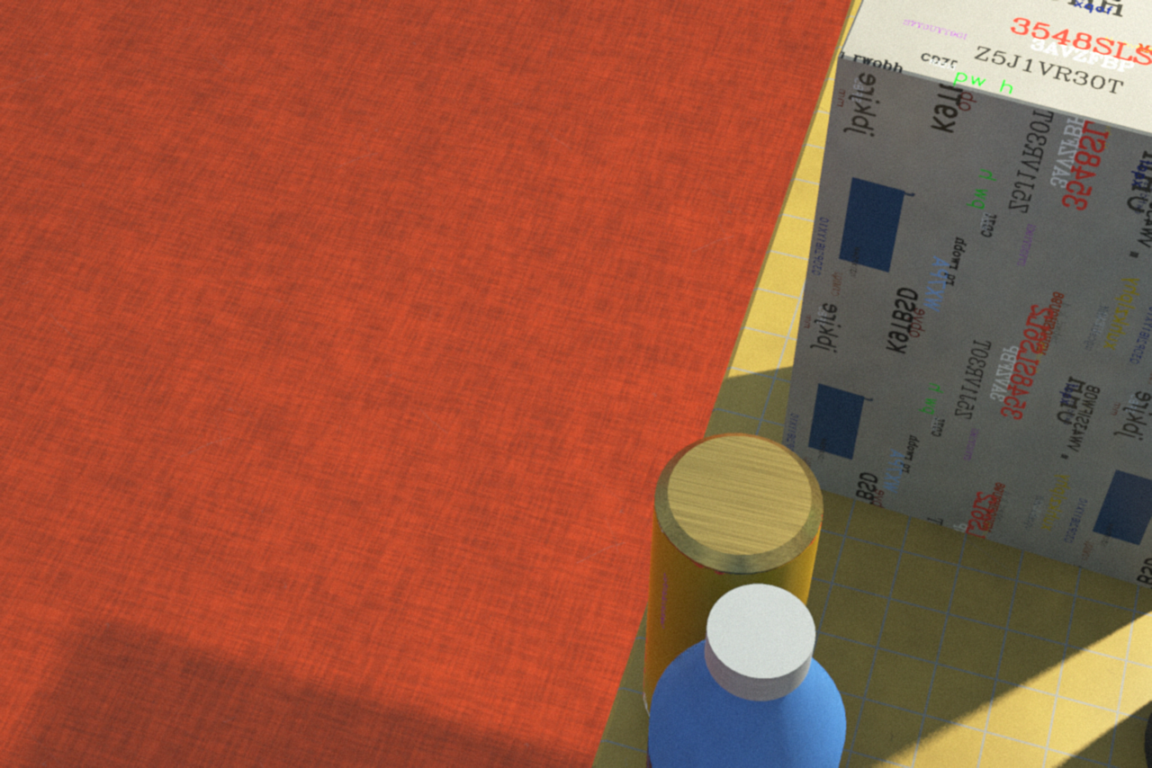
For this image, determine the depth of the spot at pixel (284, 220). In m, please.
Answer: 2.01
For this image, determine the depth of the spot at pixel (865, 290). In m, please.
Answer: 0.68
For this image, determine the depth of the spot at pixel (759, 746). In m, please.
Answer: 0.56
